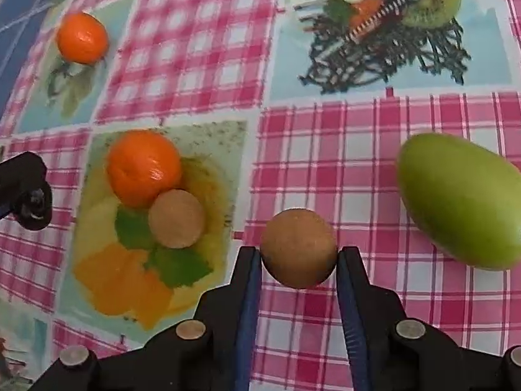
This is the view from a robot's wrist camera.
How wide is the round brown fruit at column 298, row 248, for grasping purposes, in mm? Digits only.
25
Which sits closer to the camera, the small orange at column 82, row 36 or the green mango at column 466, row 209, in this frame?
green mango
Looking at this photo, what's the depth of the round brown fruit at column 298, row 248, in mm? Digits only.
116
